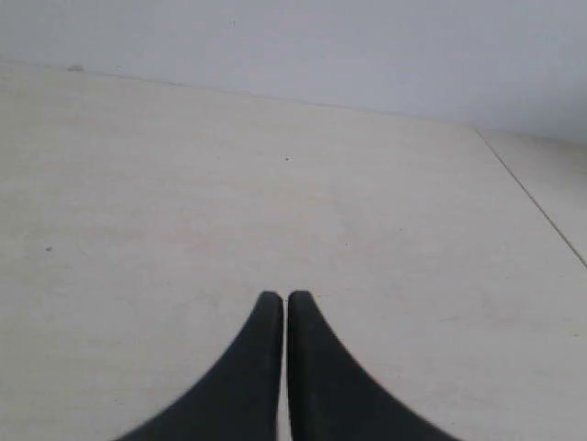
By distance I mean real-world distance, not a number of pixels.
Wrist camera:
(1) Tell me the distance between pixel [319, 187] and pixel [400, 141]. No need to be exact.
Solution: 195 mm
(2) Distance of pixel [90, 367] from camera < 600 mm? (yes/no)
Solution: yes
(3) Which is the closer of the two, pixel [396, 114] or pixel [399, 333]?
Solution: pixel [399, 333]
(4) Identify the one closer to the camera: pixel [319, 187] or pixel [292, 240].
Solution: pixel [292, 240]
